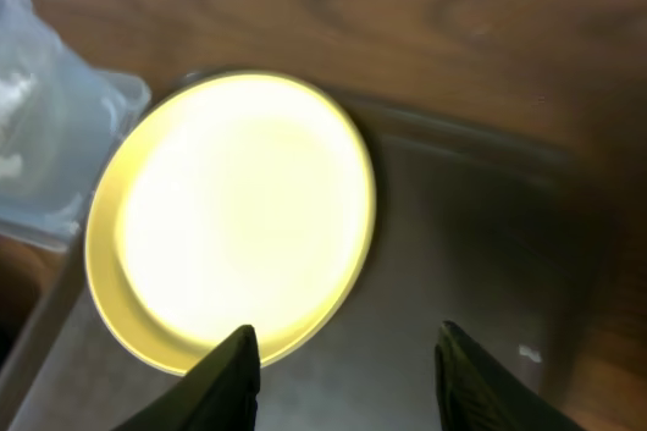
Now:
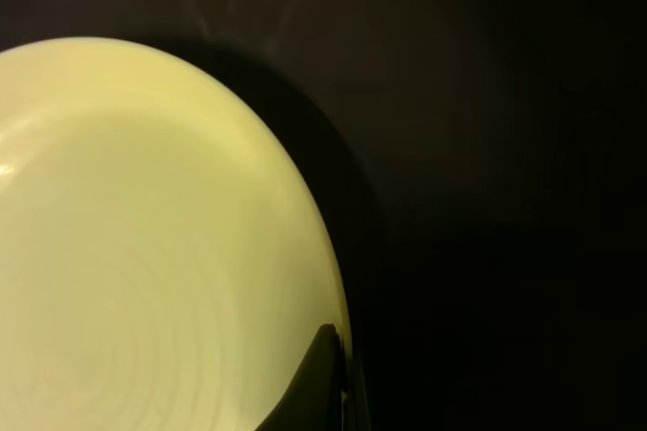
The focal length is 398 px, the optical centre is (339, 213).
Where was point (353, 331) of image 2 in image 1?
on the gripper
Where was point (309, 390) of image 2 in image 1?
on the gripper
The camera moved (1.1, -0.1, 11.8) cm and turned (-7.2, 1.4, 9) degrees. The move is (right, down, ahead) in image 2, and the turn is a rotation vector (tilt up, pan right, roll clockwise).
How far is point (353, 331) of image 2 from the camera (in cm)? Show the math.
Match in image 1: it moves with the camera, so can't triangulate
Estimated depth: about 10.4 cm
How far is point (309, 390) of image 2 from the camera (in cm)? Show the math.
Match in image 1: it moves with the camera, so can't triangulate
Estimated depth: about 6.3 cm
